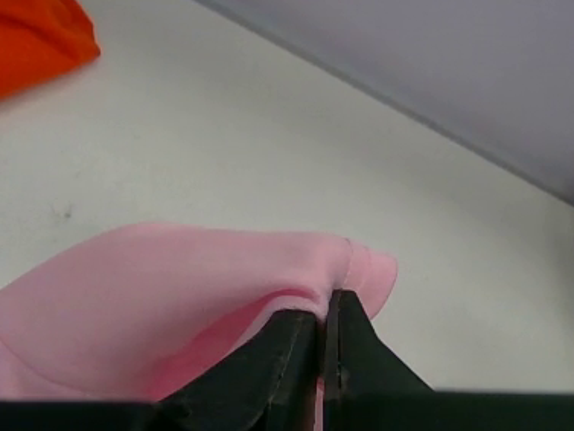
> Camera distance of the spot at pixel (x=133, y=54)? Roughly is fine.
53 cm.
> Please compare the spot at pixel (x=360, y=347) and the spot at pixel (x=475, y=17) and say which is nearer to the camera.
The spot at pixel (x=360, y=347).
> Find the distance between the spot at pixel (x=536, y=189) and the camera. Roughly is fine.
76 cm.
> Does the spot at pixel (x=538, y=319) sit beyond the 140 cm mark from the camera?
No.
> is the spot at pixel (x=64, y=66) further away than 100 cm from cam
No.
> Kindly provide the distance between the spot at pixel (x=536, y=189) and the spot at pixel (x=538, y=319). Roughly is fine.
21 cm.
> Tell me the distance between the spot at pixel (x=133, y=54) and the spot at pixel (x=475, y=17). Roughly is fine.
35 cm.
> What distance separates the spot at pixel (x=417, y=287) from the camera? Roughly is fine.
56 cm.
